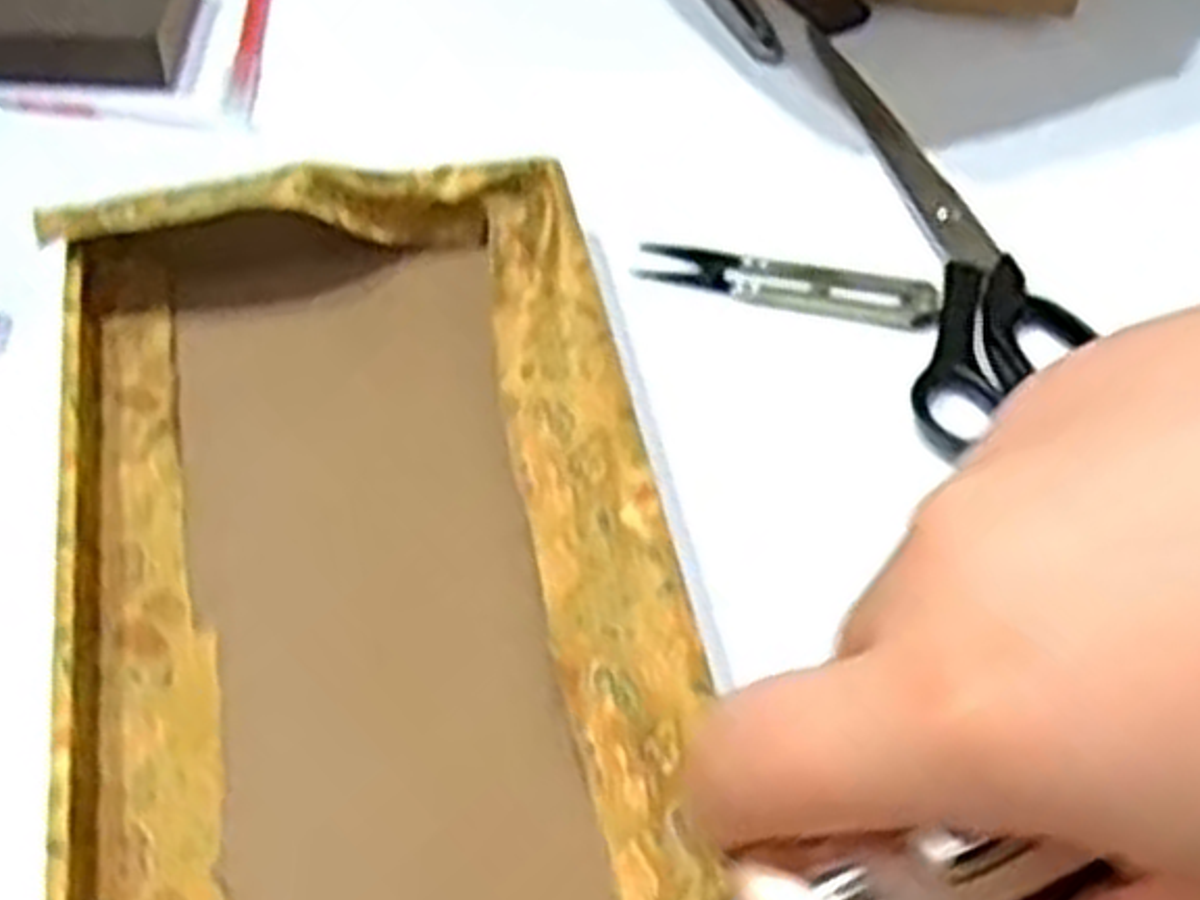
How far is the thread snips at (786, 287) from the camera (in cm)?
51.8
